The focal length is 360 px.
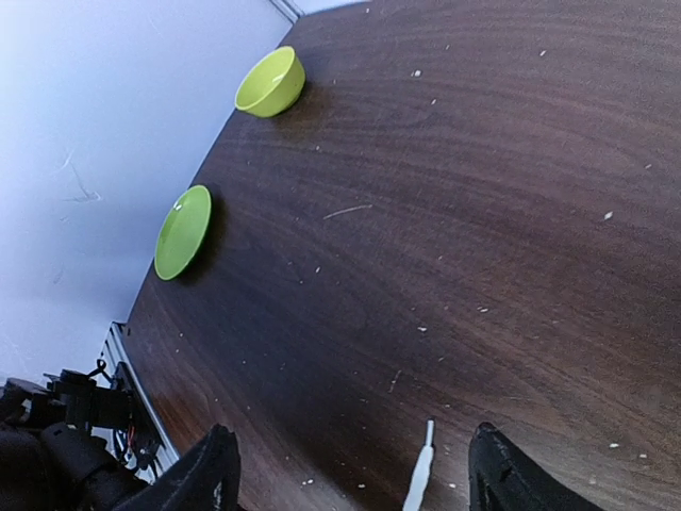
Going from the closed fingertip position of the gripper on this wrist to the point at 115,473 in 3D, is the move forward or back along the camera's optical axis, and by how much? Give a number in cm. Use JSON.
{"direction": "forward", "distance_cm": 6.1}

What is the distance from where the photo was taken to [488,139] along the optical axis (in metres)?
0.280

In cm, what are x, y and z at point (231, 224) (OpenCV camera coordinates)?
(-14.9, -3.8, 45.3)

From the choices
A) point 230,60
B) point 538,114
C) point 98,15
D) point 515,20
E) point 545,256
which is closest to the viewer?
point 545,256

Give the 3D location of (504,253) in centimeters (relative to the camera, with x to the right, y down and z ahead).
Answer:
(11.4, 0.1, 24.2)

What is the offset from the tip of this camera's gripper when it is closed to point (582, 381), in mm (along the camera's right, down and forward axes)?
(145, 25, 89)

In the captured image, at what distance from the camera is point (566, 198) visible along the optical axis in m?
0.226

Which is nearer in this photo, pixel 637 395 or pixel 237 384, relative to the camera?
pixel 637 395

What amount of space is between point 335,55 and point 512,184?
34.3 cm

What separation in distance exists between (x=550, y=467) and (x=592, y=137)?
23.8 centimetres

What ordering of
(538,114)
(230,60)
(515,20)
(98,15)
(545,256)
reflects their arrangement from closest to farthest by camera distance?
1. (545,256)
2. (538,114)
3. (515,20)
4. (98,15)
5. (230,60)

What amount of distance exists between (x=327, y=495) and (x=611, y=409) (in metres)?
0.221

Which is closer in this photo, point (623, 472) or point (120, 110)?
point (623, 472)

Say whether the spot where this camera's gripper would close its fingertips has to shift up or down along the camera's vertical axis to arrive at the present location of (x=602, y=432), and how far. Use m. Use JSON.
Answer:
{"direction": "down", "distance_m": 0.054}

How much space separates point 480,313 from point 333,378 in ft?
0.428

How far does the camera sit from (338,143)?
1.268 feet

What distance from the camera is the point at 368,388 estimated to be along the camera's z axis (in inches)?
10.48

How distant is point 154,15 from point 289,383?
620 millimetres

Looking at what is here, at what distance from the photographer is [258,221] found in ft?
1.376

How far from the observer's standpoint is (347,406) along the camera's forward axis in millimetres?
271

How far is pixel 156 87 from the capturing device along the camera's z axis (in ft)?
1.731

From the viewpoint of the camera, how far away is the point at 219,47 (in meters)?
0.580

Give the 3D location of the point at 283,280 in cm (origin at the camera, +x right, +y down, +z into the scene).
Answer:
(-6.3, 2.8, 36.1)

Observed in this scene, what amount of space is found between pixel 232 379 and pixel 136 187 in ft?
1.354

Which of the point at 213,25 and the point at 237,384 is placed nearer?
the point at 237,384

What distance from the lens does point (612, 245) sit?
0.197 m

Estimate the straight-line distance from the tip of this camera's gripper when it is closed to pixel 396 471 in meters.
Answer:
0.174
